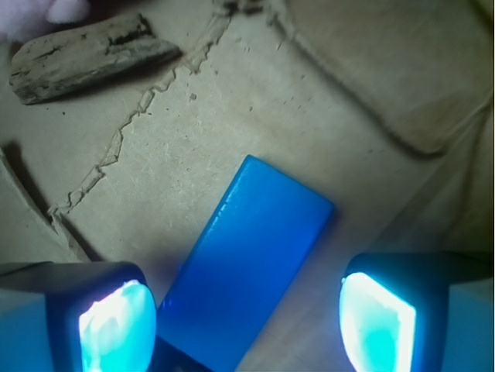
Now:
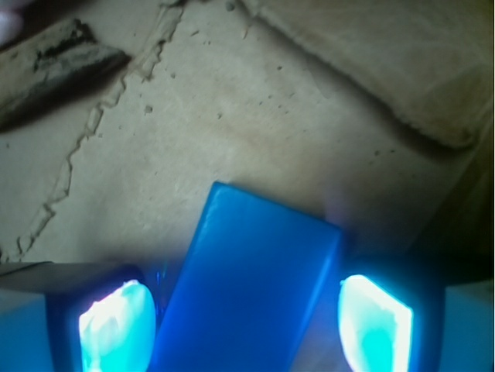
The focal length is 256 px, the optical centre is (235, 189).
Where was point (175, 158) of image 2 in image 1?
[212, 139]
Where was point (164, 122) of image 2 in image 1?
[205, 109]
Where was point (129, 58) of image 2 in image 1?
[181, 53]
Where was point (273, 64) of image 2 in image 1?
[298, 73]
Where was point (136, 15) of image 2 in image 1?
[190, 18]
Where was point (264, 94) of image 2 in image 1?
[288, 96]
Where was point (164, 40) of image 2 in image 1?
[212, 43]
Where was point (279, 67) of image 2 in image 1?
[302, 76]
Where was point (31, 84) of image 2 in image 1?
[101, 65]
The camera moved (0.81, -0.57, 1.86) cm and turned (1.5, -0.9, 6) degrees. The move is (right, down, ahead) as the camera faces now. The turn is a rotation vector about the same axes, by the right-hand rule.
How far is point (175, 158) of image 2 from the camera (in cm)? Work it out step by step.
Same point in image 1: (212, 139)
Lens distortion: small
Without the rotation = (212, 139) rotated by (-1.5, 0.9, -6) degrees = (211, 148)
Disparity in x = 211 − 175 = 36 px
Pixels from centre = 211 − 235 = -24 px
Depth = (focal length × move right − pixels from centre × move ahead) ÷ disparity = (256 × 0.81 − (-24) × 1.86) ÷ 36 = (207.36 − (-44.64)) ÷ 36 = 252 ÷ 36 = 7.0 cm
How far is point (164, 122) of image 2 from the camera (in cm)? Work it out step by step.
Same point in image 1: (205, 109)
Lens distortion: small
Without the rotation = (205, 109) rotated by (-1.5, 0.9, -6) degrees = (202, 120)
Disparity in x = 202 − 164 = 38 px
Pixels from centre = 202 − 235 = -33 px
Depth = (focal length × move right − pixels from centre × move ahead) ÷ disparity = (256 × 0.81 − (-33) × 1.86) ÷ 38 = (207.36 − (-61.38)) ÷ 38 = 268.74 ÷ 38 = 7.1 cm
